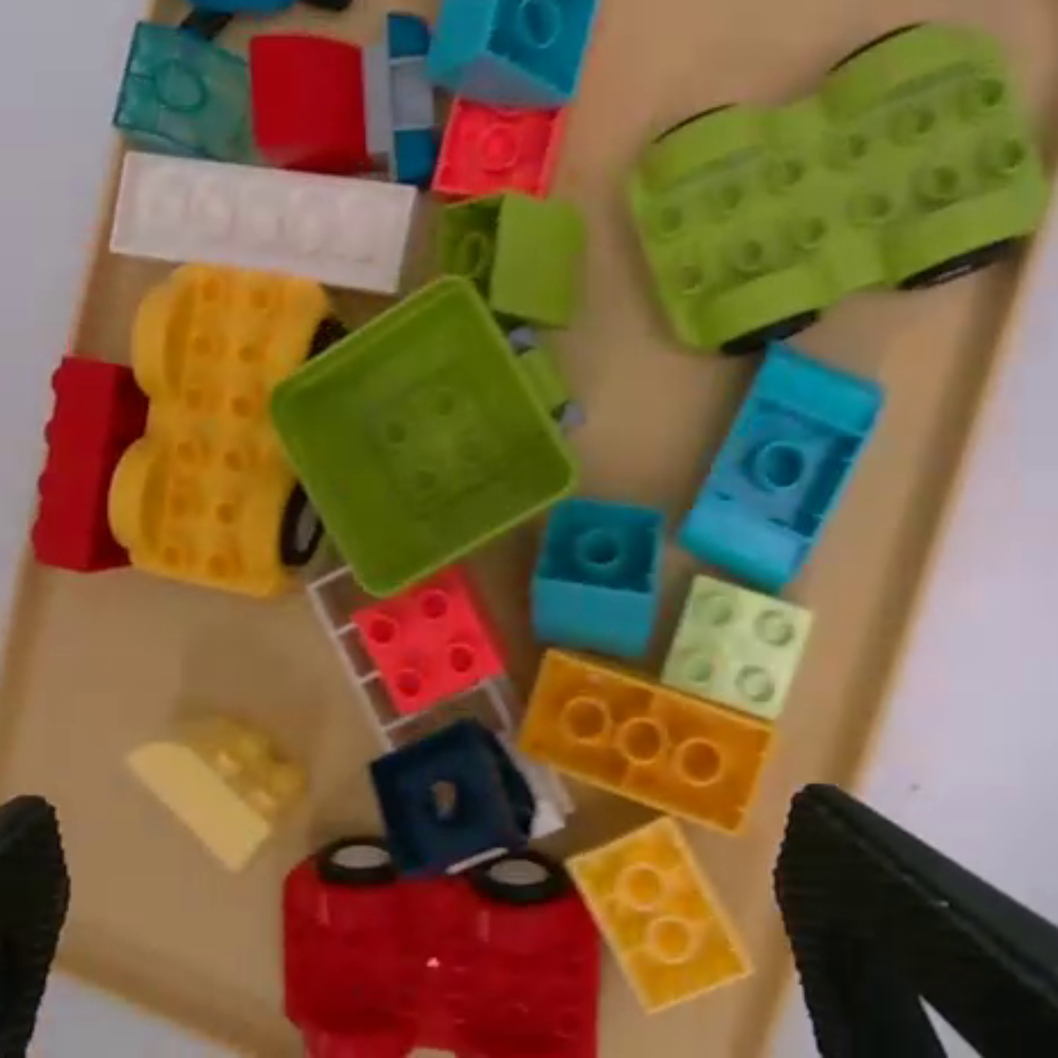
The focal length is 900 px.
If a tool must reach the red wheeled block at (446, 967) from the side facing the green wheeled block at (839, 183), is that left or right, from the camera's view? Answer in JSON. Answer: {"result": "right"}
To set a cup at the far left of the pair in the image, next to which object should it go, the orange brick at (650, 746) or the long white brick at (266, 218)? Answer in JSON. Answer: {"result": "the long white brick"}
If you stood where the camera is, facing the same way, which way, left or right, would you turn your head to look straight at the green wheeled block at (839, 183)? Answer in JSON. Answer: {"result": "right"}
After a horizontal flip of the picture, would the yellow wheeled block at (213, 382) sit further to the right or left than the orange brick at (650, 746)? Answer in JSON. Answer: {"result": "right"}
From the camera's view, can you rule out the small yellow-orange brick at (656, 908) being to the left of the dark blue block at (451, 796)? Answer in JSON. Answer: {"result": "yes"}
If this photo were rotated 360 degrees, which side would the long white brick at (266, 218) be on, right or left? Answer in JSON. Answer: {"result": "left"}
